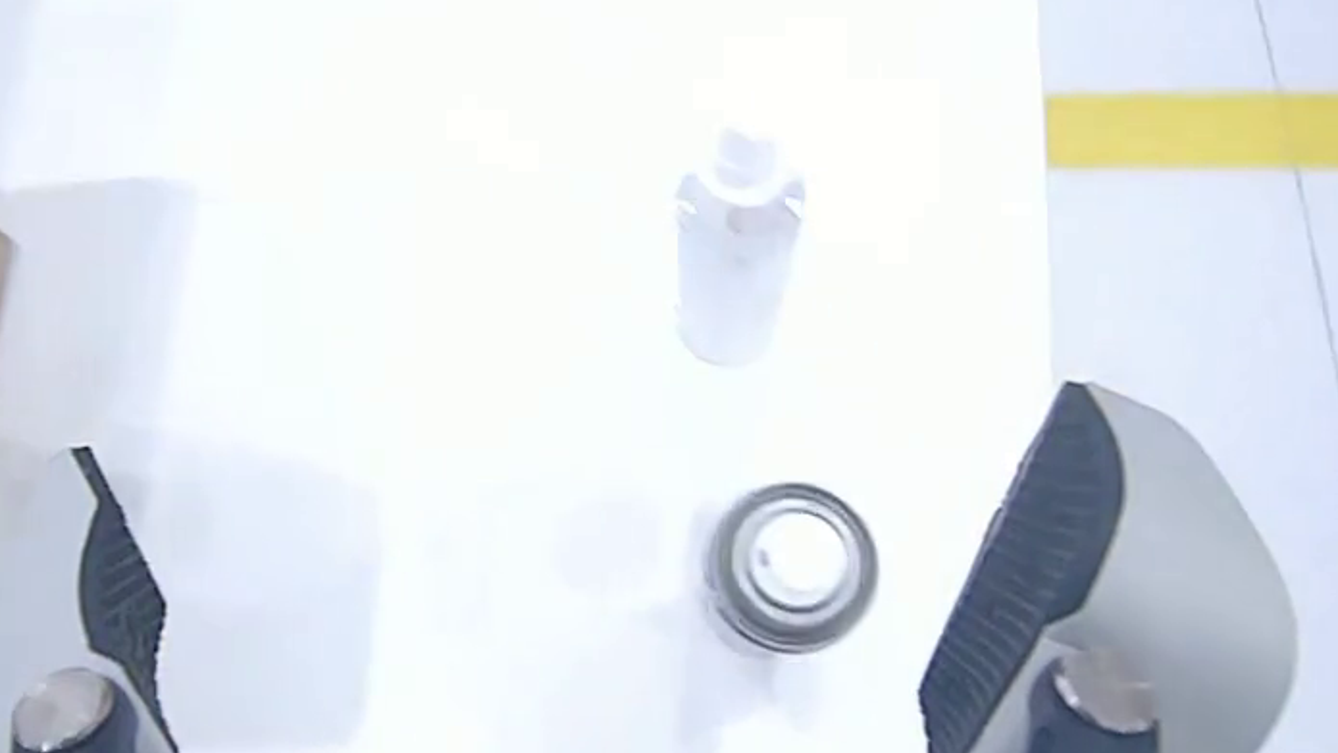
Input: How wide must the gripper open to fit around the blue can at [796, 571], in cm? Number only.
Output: 4.3
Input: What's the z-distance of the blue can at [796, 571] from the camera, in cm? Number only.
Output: 22.8
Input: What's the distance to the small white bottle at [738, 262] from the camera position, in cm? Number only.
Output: 28.3
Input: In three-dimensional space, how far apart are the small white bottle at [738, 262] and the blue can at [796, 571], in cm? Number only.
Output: 9.7
